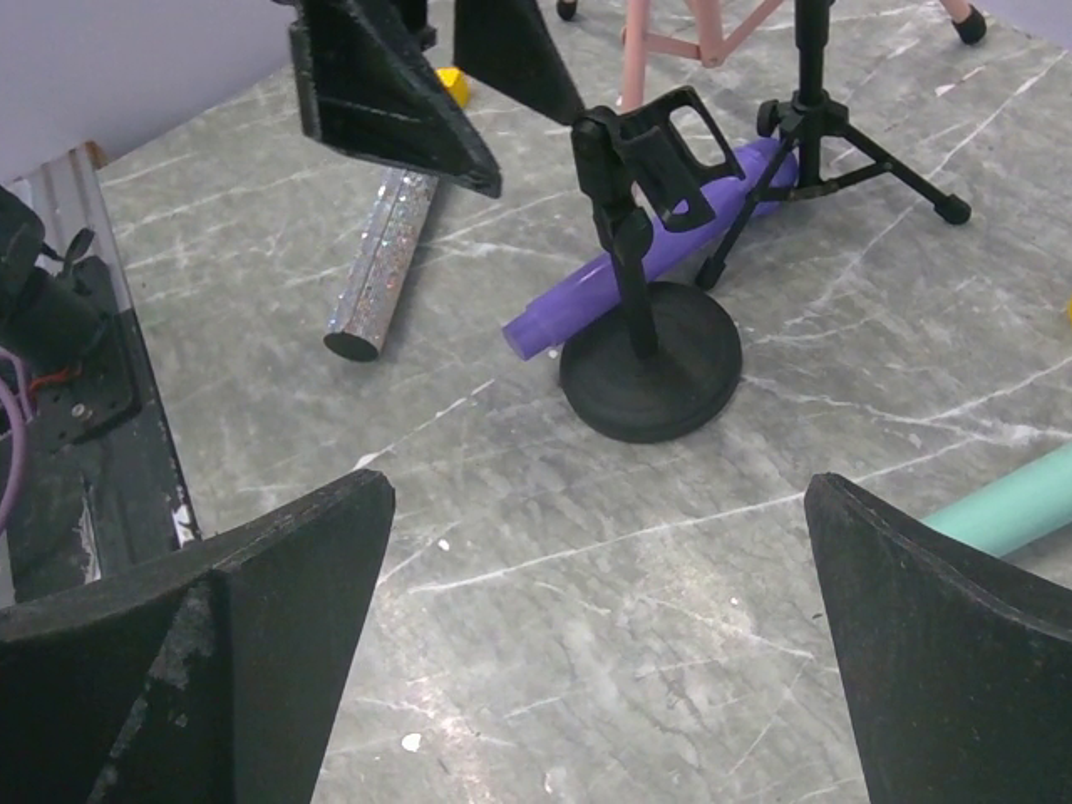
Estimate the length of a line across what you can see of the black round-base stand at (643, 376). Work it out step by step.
Physical size ≈ 11.2 cm
Opposite edges: (581, 419), (730, 318)
Size in pixels = √((730 - 581)² + (419 - 318)²) = 180 px
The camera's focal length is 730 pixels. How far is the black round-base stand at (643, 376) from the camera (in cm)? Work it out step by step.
Depth = focal length · physical size / size in pixels = 730 · 11.2 / 180 = 45.4 cm
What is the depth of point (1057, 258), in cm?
45.0
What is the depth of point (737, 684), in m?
0.359
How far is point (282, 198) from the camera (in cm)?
63.8
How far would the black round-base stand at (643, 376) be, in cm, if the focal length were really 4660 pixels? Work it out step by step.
Depth = focal length · physical size / size in pixels = 4660 · 11.2 / 180 = 290.0 cm
